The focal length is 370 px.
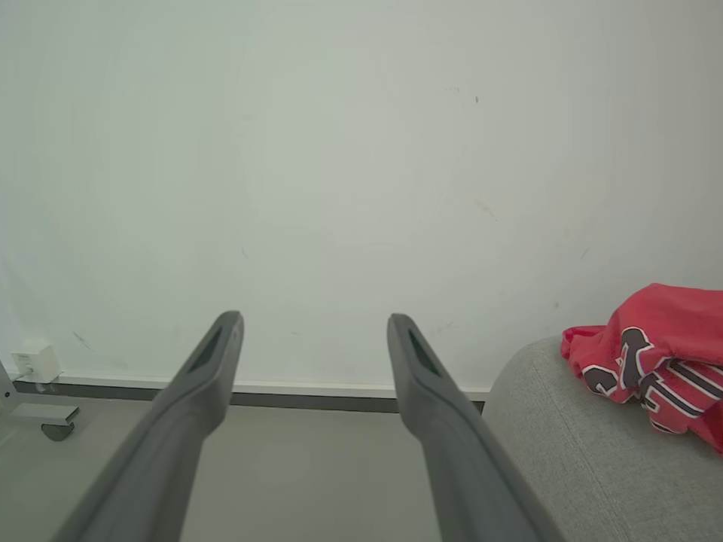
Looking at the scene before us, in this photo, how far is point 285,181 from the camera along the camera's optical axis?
632 millimetres

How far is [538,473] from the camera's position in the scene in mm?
320

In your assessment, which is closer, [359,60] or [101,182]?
[359,60]

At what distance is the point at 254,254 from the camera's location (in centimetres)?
68.4

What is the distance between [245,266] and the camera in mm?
694

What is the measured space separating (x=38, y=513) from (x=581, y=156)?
3.622ft

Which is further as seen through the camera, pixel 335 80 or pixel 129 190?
pixel 129 190

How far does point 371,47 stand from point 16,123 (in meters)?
0.67

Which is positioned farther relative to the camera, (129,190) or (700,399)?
(129,190)

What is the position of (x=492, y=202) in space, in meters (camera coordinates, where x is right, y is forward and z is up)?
(0.206, 0.619, 0.108)

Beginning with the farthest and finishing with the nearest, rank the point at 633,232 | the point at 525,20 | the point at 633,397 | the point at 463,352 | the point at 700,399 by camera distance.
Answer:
the point at 463,352 → the point at 633,232 → the point at 525,20 → the point at 633,397 → the point at 700,399

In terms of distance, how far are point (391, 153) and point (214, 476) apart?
66.6cm

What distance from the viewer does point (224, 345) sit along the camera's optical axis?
89 millimetres

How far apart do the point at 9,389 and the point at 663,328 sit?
1.12m

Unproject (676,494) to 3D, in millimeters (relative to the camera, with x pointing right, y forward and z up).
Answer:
(207, 241, -146)

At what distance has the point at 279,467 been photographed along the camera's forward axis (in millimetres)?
665

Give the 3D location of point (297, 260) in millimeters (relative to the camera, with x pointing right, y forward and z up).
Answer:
(-121, 681, 20)

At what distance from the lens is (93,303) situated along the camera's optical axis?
2.482 ft

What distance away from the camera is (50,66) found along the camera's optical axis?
590 mm

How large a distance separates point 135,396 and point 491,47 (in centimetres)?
101.4

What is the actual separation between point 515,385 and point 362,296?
1.106 ft

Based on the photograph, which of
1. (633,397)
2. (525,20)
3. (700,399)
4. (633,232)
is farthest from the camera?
(633,232)

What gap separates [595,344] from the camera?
0.34 m
